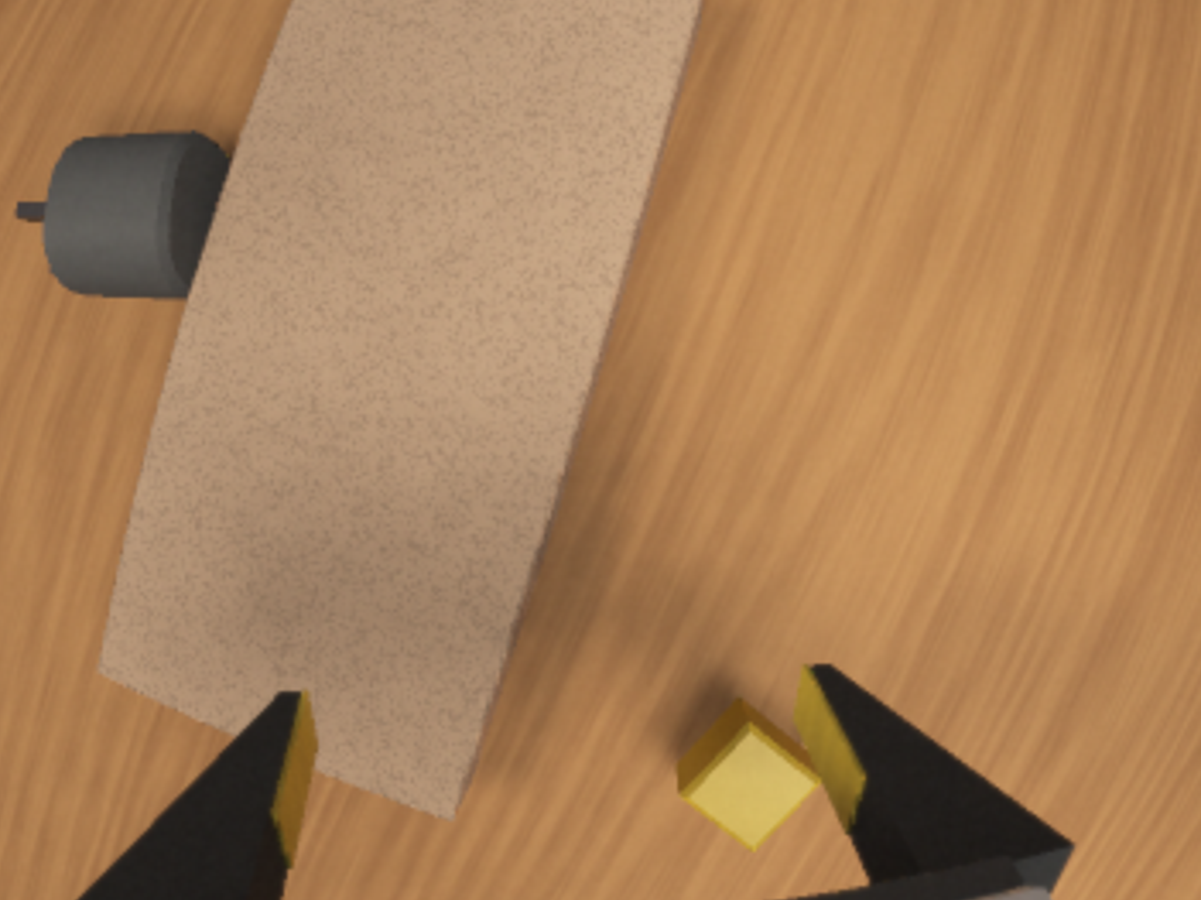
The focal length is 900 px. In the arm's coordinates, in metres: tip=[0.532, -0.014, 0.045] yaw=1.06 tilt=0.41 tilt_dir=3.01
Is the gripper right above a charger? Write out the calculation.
Charger: at (131, 213)
Where the gripper would land: (584, 624)
Error right in the picture ≈ -0.099 m
Error up in the picture ≈ 0.103 m
Picture right, in the arm's axes = (cos(yaw), sin(yaw)) = (cos(1.06), sin(1.06)) = (0.489, 0.872)
Picture up, in the arm's axes = (-sin(yaw), cos(yaw)) = (-0.872, 0.489)
Move = error right · picture right + error up · picture up = -0.099 · (0.489, 0.872) + 0.103 · (-0.872, 0.489) = (-0.138, -0.036) m
Target = tip + move = (0.532, -0.014) + (-0.138, -0.036) = (0.394, -0.050) m
Distance to move = √((-0.138)² + (-0.036)²) = 0.143 m
Lined up (within 0.02 m)? 0.143 ≥ 0.02, so no
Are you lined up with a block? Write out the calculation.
Block: at (747, 775)
Where the gripper would land: (584, 624)
Error right in the picture ≈ 0.039 m
Error up in the picture ≈ -0.032 m
Picture right, in the arm's axes = (cos(yaw), sin(yaw)) = (cos(1.06), sin(1.06)) = (0.489, 0.872)
Picture up, in the arm's axes = (-sin(yaw), cos(yaw)) = (-0.872, 0.489)
Move = error right · picture right + error up · picture up = 0.039 · (0.489, 0.872) + (-0.032) · (-0.872, 0.489) = (0.047, 0.018) m
Target = tip + move = (0.532, -0.014) + (0.047, 0.018) = (0.579, 0.004) m
Distance to move = √(0.047² + 0.018²) = 0.050 m
Lined up (within 0.02 m)? 0.050 ≥ 0.02, so no
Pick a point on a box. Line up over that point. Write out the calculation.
Box: at (398, 340)
Where the gripper would land: (584, 624)
Error right in the picture ≈ -0.038 m
Error up in the picture ≈ 0.069 m
Picture right, in the arm's axes = (cos(yaw), sin(yaw)) = (cos(1.06), sin(1.06)) = (0.489, 0.872)
Picture up, in the arm's axes = (-sin(yaw), cos(yaw)) = (-0.872, 0.489)
Move = error right · picture right + error up · picture up = -0.038 · (0.489, 0.872) + 0.069 · (-0.872, 0.489) = (-0.079, 0.001) m
Target = tip + move = (0.532, -0.014) + (-0.079, 0.001) = (0.453, -0.013) m
Distance to move = √((-0.079)² + 0.001²) = 0.079 m
Lined up to begin with (within 0.02 m)? 0.079 ≥ 0.02, so no
